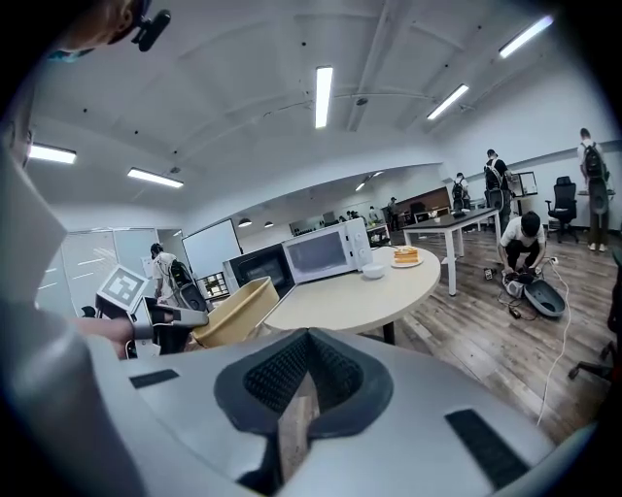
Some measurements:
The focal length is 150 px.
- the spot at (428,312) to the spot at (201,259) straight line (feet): 11.1
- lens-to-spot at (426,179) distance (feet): 11.9
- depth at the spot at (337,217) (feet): 14.7
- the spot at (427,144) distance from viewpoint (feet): 10.1
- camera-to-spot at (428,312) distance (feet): 3.7
